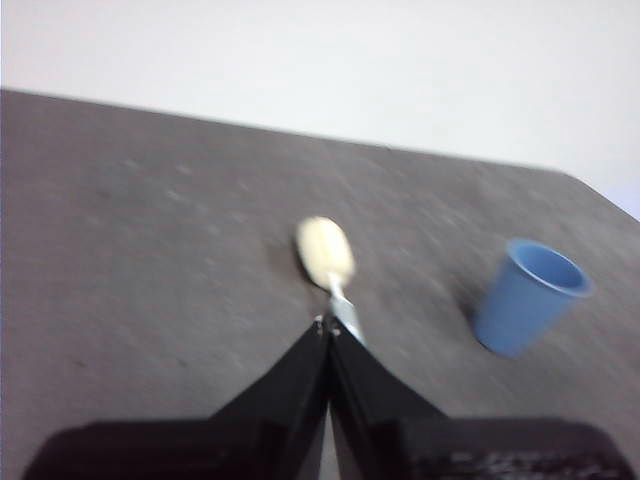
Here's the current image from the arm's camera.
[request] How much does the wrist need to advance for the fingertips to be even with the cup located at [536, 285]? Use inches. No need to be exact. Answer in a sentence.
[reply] The cup located at [536, 285] lies ahead of the gripper tips, along the gripper axis, by 11 in.
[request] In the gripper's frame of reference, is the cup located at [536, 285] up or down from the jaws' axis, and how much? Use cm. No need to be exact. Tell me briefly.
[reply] You'd move 12 cm down.
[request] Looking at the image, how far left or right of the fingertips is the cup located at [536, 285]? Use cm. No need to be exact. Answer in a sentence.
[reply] Compared with the fingertips, the cup located at [536, 285] sits off to the side by 20 cm to the right.
